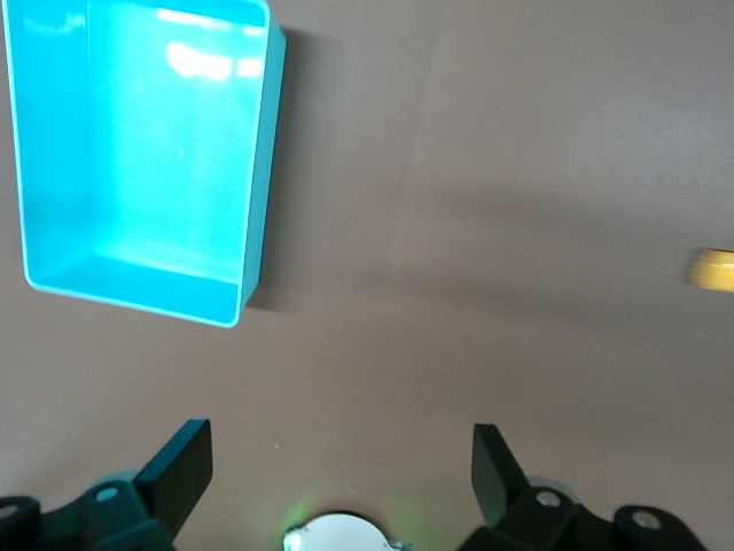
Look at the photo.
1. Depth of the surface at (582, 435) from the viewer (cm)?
Looks like 61.9 centimeters.
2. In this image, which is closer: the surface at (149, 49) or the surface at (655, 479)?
The surface at (149, 49) is closer to the camera.
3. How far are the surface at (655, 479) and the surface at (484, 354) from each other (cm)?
About 32.5 centimeters.
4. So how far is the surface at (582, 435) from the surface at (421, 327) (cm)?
The distance is about 28.1 centimeters.
